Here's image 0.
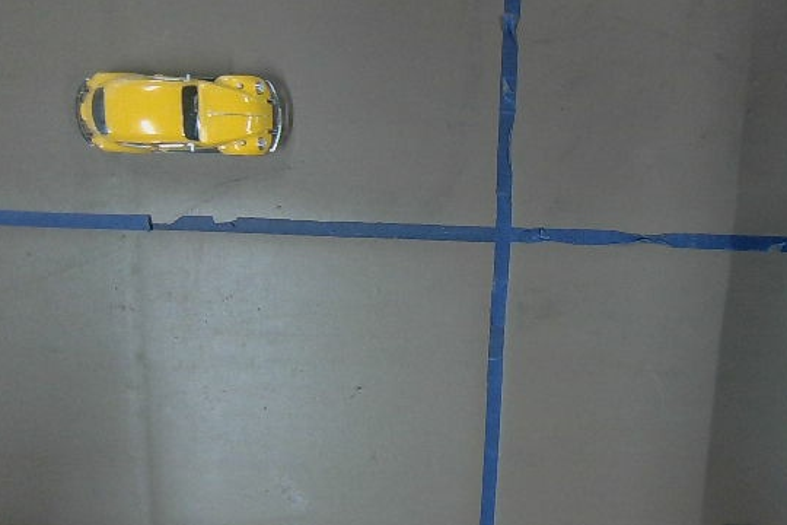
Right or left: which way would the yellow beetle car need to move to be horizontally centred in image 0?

right

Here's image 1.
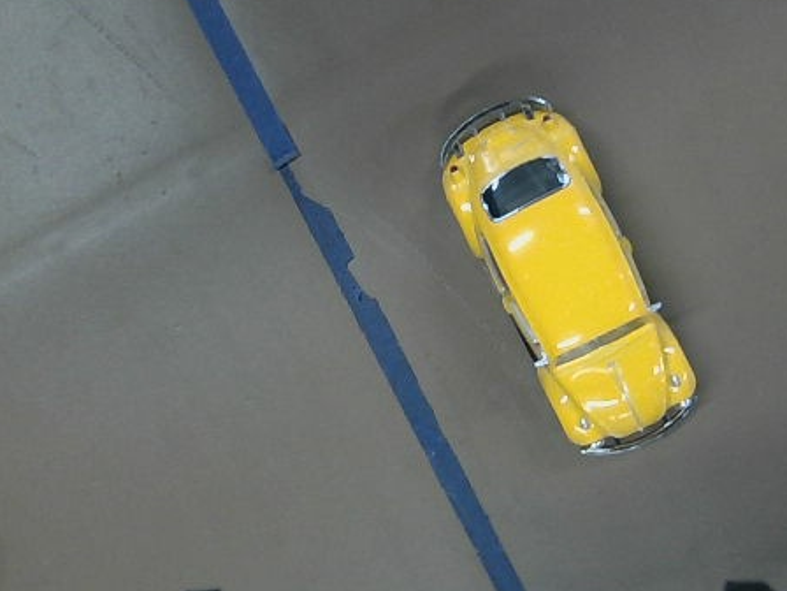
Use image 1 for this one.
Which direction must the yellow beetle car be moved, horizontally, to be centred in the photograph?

left

